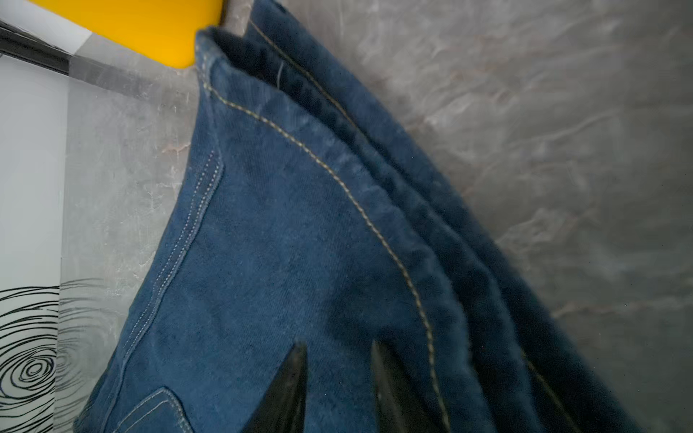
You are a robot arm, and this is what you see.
If you flipped this picture across its vertical axis, on which side of the stitched pocket at (157, 415) would the denim at (323, 244) be: left or right?
(1) right (2) left
Answer:
2
In the OpenGL convention, where the camera looks down the negative z axis, which object has a z value nearer to zero, the denim at (323, 244) or the stitched pocket at (157, 415)?
(1) the denim (2) the stitched pocket
Answer:
1
Under the rule 'ignore the denim at (323, 244) unless it is the nearer of it and the stitched pocket at (157, 415) to the lens', is the denim at (323, 244) ignored?
(1) no (2) yes
Answer:
1
In a selfie-style mirrored version of this photo, is the stitched pocket at (157, 415) on the right side?
(1) yes (2) no
Answer:
1
